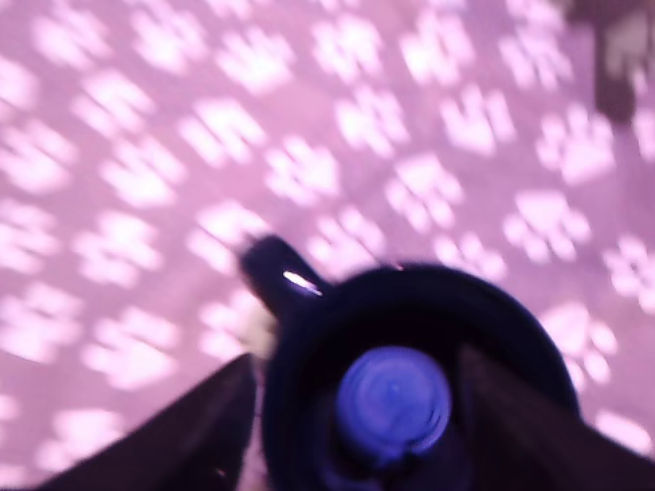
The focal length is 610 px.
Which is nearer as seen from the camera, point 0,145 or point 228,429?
point 228,429

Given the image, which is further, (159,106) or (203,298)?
(159,106)

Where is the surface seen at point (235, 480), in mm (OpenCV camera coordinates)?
(-18, 46, 120)

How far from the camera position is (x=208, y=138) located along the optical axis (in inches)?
10.87

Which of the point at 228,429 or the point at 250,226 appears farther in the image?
the point at 250,226

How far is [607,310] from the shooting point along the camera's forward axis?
0.249 m

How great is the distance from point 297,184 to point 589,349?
13.8cm

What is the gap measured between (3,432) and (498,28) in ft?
0.908

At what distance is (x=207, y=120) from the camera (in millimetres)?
279

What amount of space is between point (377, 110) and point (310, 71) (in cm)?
3.7

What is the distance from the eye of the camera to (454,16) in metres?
0.292

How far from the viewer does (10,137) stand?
0.912 ft

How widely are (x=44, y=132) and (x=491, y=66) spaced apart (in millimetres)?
208

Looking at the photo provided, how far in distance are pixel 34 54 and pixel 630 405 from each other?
30.3 cm

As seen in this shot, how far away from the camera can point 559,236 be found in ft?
0.848

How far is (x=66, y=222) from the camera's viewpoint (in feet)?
0.872

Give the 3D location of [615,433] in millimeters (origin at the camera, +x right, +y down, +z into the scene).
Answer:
(109, 72, 235)

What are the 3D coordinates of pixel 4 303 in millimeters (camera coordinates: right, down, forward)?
(-134, 24, 256)

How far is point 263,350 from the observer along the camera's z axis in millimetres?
247

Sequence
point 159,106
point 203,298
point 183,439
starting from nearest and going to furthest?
point 183,439 → point 203,298 → point 159,106

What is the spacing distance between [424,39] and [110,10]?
15.3 centimetres

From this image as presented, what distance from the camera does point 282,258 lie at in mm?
181

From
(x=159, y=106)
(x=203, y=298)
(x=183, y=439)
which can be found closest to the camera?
(x=183, y=439)
